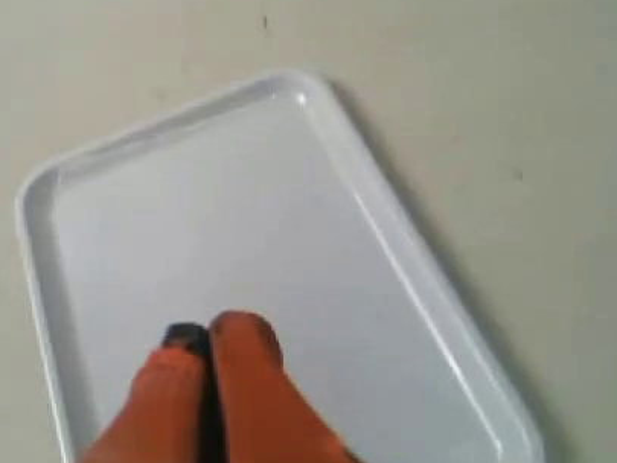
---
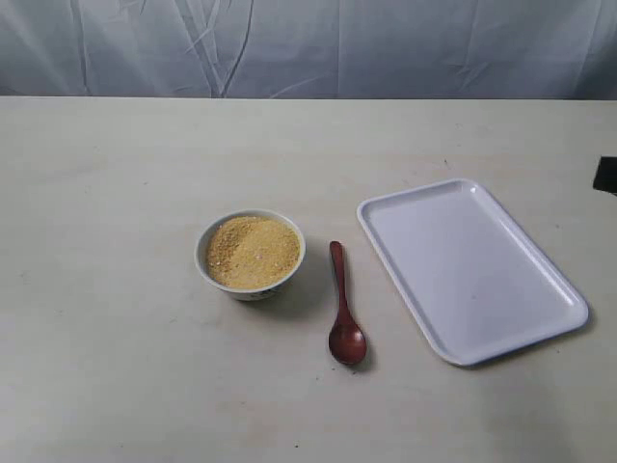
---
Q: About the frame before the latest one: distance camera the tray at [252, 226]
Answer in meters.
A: 0.406
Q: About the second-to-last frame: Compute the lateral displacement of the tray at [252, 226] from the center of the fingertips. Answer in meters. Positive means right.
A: 0.028
